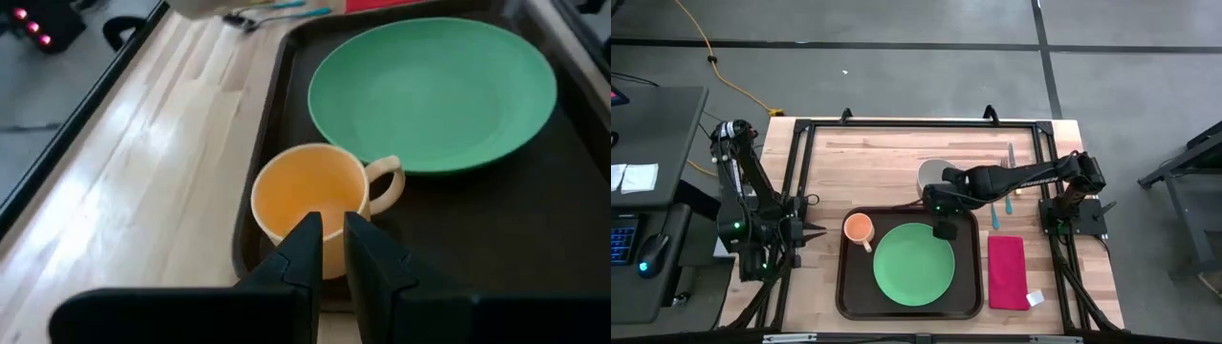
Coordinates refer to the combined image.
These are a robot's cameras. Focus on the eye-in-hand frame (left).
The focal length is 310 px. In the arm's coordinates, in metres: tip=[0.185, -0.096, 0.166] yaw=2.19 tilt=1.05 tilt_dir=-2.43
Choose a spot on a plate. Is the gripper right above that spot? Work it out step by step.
Plate: at (435, 91)
Where the gripper would land: (357, 339)
Error right in the picture: about 0.124 m
Error up in the picture: about 0.270 m
Picture right, in the arm's axes = (cos(yaw), sin(yaw)) = (cos(2.19), sin(2.19)) = (-0.580, 0.814)
Picture up, in the arm's axes = (-sin(yaw), cos(yaw)) = (-0.814, -0.580)
Move = error right * picture right + error up * picture up = 0.124 * (-0.580, 0.814) + 0.270 * (-0.814, -0.580) = (-0.292, -0.056) m
Goal = tip + move = (0.185, -0.096) + (-0.292, -0.056) = (-0.107, -0.152) m
Distance to move = sqrt((-0.292)^2 + (-0.056)^2) = 0.297 m
Lined up (within 0.02 m)? 0.297 >= 0.02, so no
